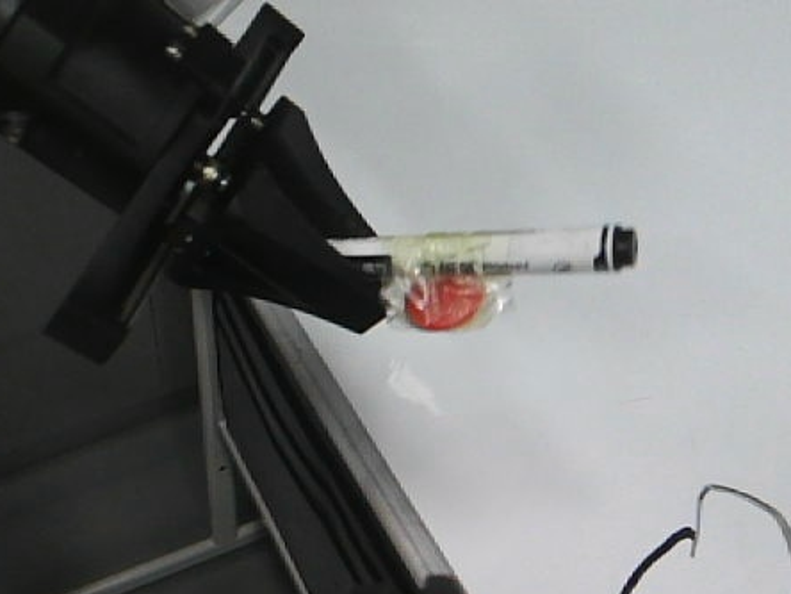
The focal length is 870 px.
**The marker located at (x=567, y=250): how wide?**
14 millimetres

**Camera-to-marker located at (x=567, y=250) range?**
265 millimetres

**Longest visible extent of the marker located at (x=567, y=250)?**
93 millimetres

